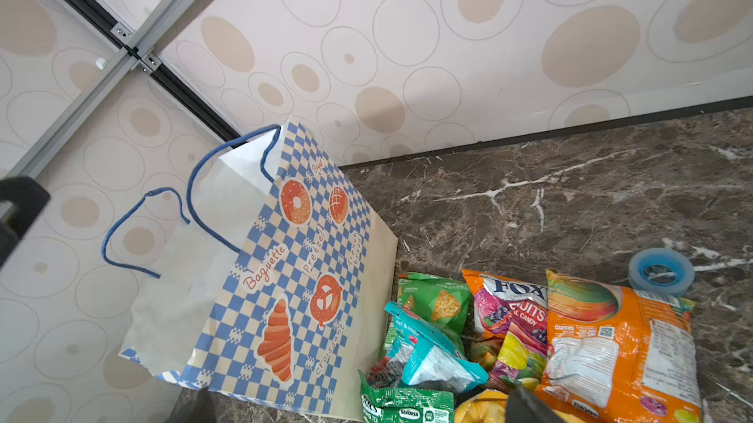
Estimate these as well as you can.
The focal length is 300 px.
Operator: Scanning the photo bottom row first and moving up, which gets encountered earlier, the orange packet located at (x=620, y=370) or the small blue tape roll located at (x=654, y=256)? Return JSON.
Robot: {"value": "the orange packet"}
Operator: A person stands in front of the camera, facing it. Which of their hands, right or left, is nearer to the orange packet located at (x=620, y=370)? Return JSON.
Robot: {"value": "left"}
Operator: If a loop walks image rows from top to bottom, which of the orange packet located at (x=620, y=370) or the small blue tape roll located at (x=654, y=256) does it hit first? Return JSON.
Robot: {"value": "the small blue tape roll"}
